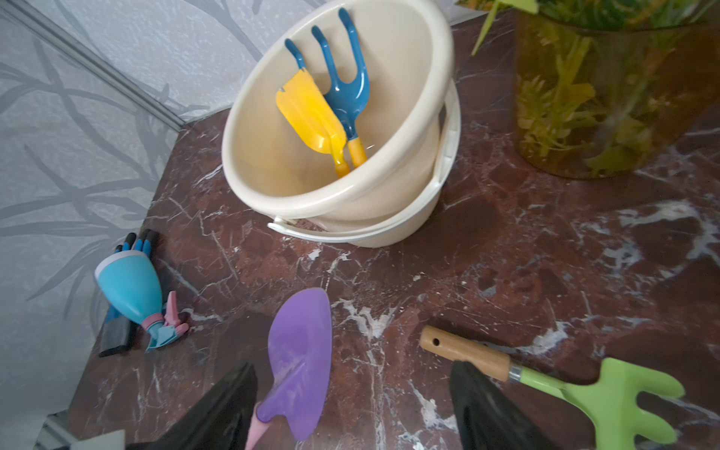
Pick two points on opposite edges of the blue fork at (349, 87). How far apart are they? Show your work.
Real size ≈ 4.7 cm
Endpoints: (328, 91), (369, 84)
Size in the image = √((369 - 328)² + (91 - 84)²) = 42 px
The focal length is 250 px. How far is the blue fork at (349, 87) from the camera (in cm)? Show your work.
Distance from the camera = focal length · real size / size in the image = 250 · 4.7 / 42 = 28.0 cm
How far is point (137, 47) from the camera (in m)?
0.576
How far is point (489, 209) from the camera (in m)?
0.299
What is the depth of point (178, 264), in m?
0.523
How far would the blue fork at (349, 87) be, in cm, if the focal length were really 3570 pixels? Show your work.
Distance from the camera = focal length · real size / size in the image = 3570 · 4.7 / 42 = 399.5 cm
